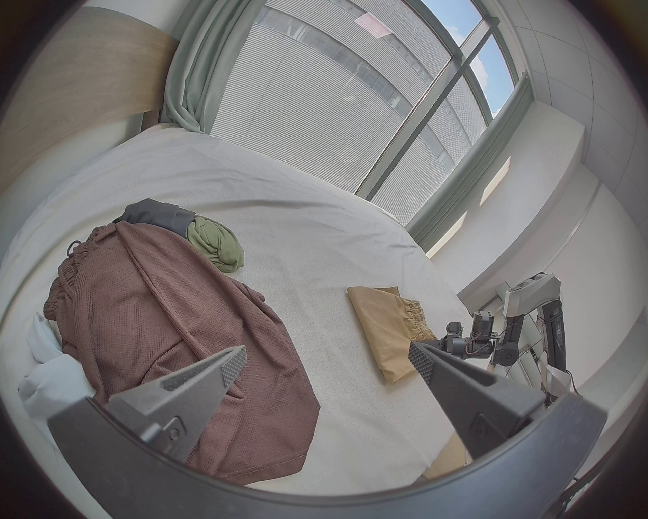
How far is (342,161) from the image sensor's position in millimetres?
1286

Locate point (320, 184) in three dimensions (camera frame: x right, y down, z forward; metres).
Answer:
(-0.021, -0.494, 1.095)

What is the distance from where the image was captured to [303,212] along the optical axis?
626 mm

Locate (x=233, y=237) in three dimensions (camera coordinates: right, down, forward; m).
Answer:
(-0.180, -0.045, 0.323)

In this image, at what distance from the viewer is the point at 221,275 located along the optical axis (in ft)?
0.836

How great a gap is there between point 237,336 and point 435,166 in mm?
1961

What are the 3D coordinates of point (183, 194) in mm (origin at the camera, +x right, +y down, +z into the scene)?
(-360, -168, 357)

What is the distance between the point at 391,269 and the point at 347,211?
409 millimetres

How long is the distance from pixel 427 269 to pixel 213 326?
3.750ft

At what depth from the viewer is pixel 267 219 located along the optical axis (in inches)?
18.96

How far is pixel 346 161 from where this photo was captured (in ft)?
4.244

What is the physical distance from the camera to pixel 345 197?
1.159m

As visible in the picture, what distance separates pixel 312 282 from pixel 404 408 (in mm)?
347

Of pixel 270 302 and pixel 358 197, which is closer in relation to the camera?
pixel 270 302

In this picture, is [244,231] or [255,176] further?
[255,176]

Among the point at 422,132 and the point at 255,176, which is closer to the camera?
the point at 255,176

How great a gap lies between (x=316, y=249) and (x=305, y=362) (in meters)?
0.317

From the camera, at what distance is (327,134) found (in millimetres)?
1094

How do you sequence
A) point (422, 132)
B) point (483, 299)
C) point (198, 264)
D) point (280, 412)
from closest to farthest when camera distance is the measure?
point (280, 412) < point (198, 264) < point (422, 132) < point (483, 299)

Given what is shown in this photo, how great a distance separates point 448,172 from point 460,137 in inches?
15.01

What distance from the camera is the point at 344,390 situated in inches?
10.14

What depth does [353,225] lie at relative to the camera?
818 millimetres

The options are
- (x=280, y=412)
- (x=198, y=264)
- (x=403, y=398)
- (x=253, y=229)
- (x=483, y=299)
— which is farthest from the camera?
(x=483, y=299)
